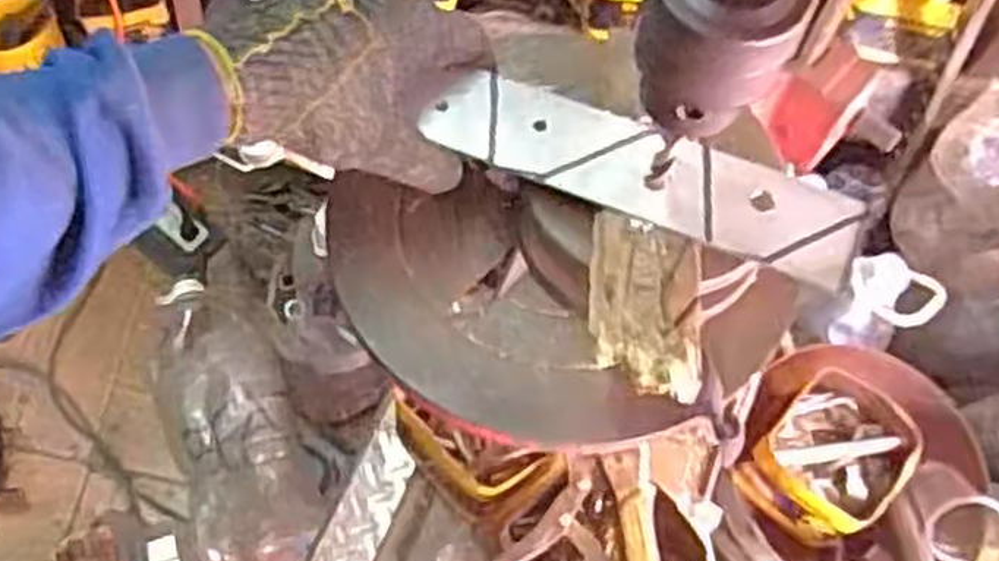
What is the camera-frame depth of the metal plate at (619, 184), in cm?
51.0
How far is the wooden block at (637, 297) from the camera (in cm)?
48.9
